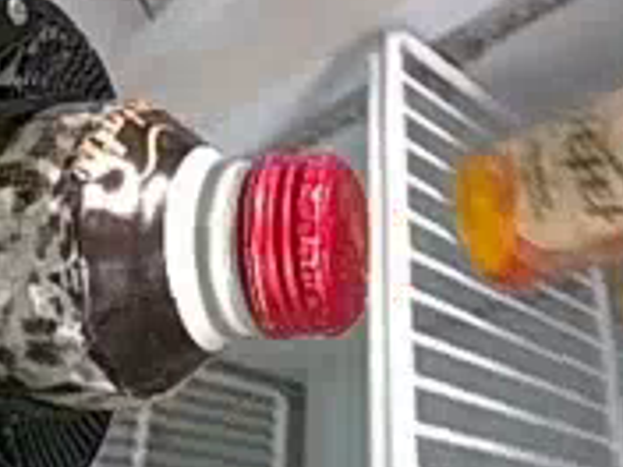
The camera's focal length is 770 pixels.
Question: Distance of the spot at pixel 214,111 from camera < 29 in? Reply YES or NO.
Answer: YES

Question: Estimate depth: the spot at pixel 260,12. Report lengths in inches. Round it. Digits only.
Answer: 14

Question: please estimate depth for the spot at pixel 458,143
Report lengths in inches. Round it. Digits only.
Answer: 14

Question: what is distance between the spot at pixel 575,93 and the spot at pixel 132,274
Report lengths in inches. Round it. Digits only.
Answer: 12

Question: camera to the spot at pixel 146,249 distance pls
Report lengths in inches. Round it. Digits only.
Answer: 5

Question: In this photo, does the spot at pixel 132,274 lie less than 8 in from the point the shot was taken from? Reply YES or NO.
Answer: YES

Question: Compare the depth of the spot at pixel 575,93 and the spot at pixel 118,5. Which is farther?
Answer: spot at pixel 118,5

